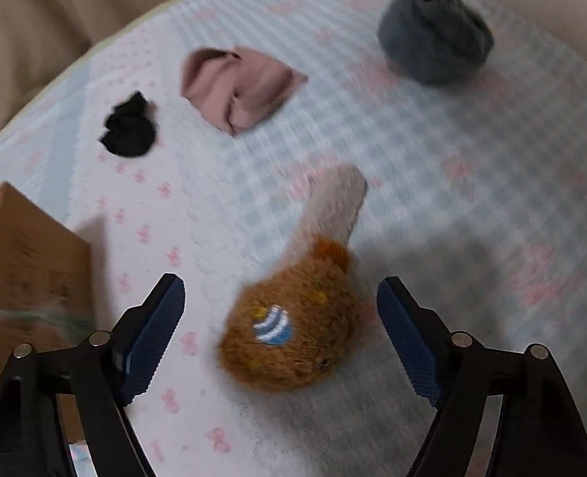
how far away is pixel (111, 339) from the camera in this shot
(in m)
0.069
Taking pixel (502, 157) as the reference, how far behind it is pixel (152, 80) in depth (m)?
0.140
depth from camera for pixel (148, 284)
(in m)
0.169
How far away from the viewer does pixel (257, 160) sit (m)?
0.189
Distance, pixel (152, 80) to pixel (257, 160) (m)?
0.214
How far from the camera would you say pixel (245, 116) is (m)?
0.199
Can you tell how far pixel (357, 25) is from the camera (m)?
0.231
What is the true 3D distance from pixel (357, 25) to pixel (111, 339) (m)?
0.306
